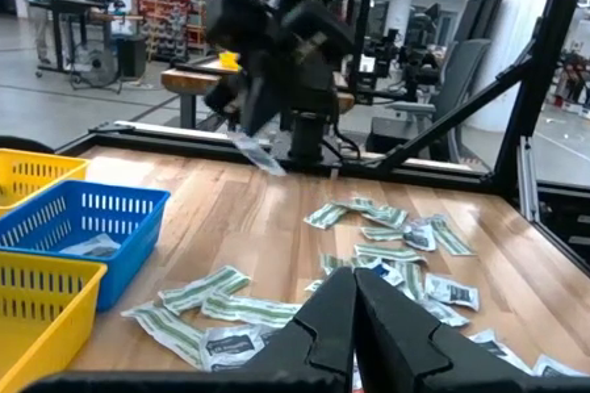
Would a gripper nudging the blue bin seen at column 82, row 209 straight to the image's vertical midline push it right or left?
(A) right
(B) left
A
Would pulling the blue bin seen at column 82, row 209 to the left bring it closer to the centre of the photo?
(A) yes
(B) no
B
